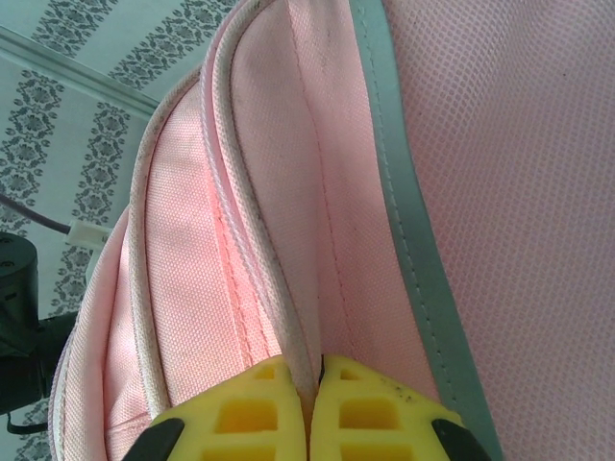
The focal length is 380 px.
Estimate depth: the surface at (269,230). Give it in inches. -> Looks like 3.1 inches.
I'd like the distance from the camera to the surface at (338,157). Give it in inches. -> The depth is 4.3 inches.
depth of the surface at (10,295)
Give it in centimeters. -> 22.1 centimeters, roughly.
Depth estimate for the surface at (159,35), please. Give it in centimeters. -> About 64.9 centimeters.
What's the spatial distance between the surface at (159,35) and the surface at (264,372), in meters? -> 0.725 meters or so.
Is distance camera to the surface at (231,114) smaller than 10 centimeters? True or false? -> true
